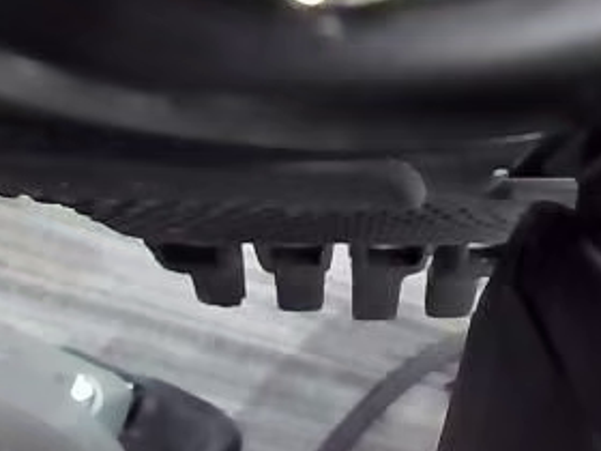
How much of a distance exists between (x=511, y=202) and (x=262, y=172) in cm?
2.7

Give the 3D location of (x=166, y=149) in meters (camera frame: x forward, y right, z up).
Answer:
(0.061, -0.012, 0.007)

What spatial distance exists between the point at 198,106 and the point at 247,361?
1.888 ft

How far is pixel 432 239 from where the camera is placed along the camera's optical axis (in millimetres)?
87

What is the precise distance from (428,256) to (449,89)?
2.56 inches

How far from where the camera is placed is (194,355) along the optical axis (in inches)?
23.59

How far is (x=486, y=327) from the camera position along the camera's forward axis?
60 mm

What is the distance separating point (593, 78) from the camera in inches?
1.90

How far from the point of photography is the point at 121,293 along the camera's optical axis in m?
0.59

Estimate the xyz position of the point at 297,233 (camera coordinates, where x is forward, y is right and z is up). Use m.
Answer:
(0.089, 0.000, -0.001)

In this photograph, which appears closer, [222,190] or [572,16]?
[572,16]

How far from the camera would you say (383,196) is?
6.7 centimetres

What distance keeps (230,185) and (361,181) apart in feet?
0.04

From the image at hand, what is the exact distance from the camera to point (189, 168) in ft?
0.21

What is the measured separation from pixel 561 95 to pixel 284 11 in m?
0.02

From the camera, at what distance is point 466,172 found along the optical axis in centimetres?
6.2

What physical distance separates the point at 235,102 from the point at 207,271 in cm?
7.3

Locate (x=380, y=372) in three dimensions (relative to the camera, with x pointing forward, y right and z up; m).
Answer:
(0.650, 0.083, -0.153)

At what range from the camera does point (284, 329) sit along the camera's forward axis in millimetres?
628
